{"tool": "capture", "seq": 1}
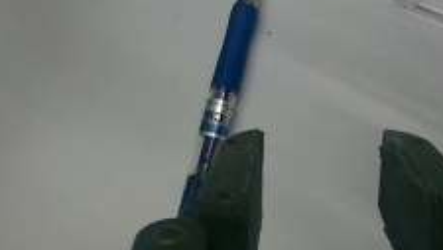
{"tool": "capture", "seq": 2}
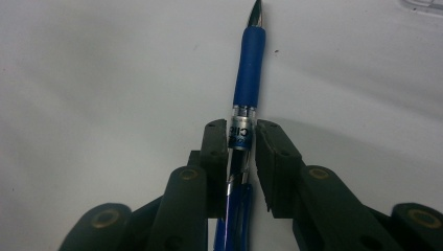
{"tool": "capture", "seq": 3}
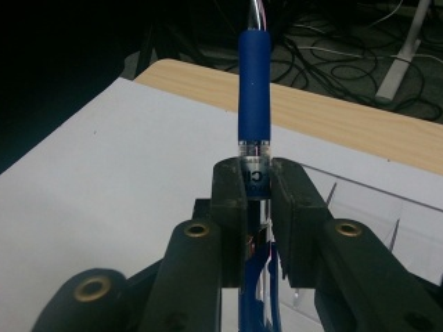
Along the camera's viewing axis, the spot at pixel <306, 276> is 7.3 cm out.
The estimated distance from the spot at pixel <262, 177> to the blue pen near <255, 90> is 2.5 cm.
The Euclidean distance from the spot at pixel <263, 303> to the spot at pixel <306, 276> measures 1.9 cm.
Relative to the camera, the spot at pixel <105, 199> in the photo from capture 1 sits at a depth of 19.3 cm.
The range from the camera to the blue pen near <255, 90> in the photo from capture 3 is 8.4 cm.
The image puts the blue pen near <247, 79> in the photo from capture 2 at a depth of 10.4 cm.
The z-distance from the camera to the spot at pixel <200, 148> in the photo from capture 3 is 35.4 cm.
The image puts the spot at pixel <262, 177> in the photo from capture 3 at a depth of 8.8 cm.
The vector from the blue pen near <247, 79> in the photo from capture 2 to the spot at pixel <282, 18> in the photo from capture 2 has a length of 3.5 cm.
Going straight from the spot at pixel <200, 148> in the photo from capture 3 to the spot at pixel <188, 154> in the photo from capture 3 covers 1.4 cm.
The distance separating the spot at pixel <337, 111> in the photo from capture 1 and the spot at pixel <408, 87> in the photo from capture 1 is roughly 2.8 cm.
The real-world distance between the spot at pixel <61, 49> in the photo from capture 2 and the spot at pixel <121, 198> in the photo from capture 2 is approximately 12.3 cm.
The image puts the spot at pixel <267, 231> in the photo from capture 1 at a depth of 16.1 cm.
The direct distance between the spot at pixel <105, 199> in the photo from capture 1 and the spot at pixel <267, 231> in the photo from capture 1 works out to 7.4 cm.
